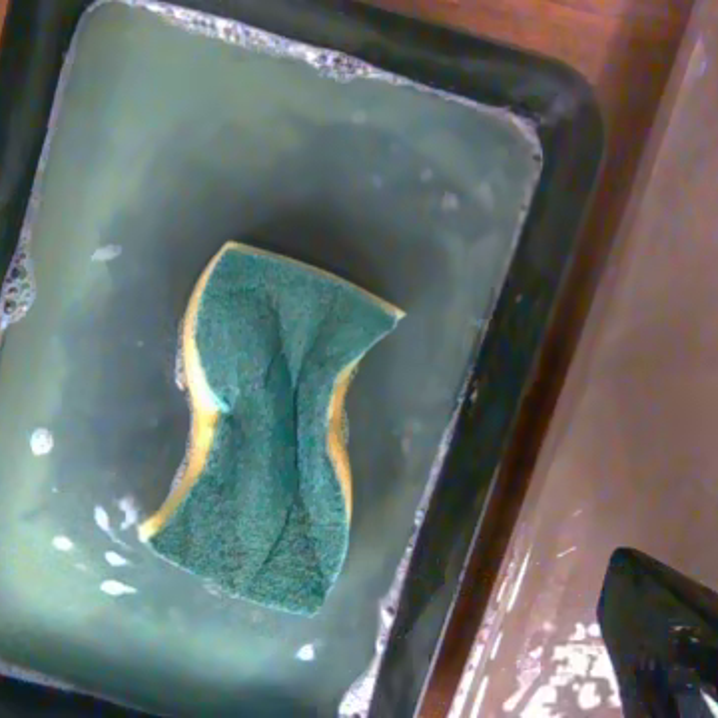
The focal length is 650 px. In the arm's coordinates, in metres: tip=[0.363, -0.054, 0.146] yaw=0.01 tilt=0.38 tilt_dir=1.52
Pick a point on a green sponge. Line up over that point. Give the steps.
Green sponge: pixel (268, 431)
Spot straight below the gripper: (273, 430)
Error right in the image ≈ -0.002 m
Error up in the image ≈ 0.000 m
Image right, in the arm's axes = (cos(yaw), sin(yaw)) = (cos(0.01), sin(0.01)) = (1.000, 0.010)
Image up, in the arm's axes = (-sin(yaw), cos(yaw)) = (-0.010, 1.000)
Move = error right × image right + error up × image up = -0.002 × (1.000, 0.010) + 0.000 × (-0.010, 1.000) = (-0.002, 0.000) m
Target = tip + move = (0.363, -0.054) + (-0.002, 0.000) = (0.361, -0.054) m
Distance to move = √((-0.002)² + 0.000²) = 0.002 m
Lined up already (within 0.02 m)? 0.002 < 0.02, so yes
